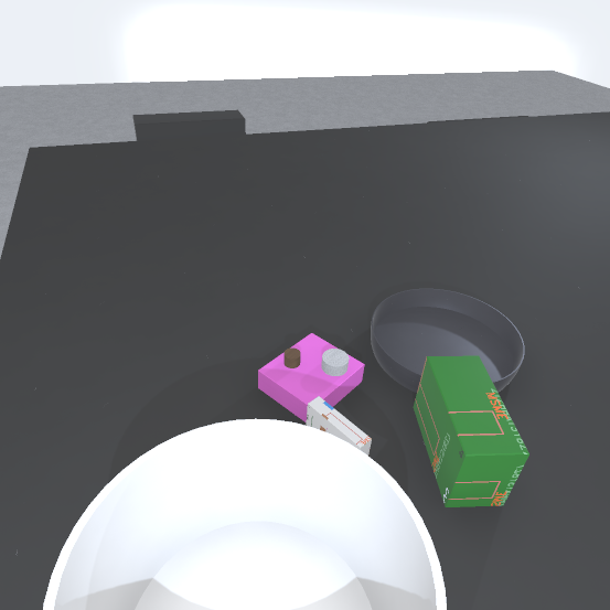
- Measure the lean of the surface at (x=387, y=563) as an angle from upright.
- roughly 10°
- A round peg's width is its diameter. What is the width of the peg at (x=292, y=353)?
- roughly 1.5cm
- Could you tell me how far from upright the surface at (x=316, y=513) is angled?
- roughly 13°
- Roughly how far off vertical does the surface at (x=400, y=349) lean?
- roughly 90°
